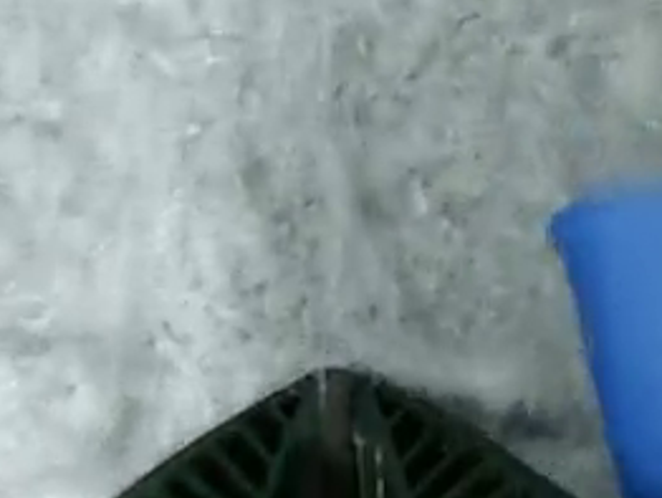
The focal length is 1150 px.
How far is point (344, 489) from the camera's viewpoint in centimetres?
11.7

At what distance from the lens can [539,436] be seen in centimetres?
12.0

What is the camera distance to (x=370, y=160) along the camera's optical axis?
111mm

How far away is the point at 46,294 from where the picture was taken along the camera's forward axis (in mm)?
117

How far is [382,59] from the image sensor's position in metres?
0.108

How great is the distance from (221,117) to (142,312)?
0.072ft

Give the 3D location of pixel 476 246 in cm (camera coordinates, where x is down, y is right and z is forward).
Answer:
(0.0, 1.4, 11.3)

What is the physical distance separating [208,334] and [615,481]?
0.045 m

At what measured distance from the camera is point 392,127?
11.0 centimetres

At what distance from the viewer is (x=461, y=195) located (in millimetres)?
112

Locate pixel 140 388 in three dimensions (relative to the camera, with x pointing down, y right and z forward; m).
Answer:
(0.014, -0.020, 0.120)

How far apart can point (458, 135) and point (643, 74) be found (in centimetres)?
1.8

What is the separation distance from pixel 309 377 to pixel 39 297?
0.093ft

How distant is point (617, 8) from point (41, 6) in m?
0.053

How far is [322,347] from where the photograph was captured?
11.8 centimetres

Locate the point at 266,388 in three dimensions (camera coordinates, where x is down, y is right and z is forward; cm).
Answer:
(1.4, -0.7, 12.0)

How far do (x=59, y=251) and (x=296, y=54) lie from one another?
31 millimetres

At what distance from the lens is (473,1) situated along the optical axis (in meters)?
0.106
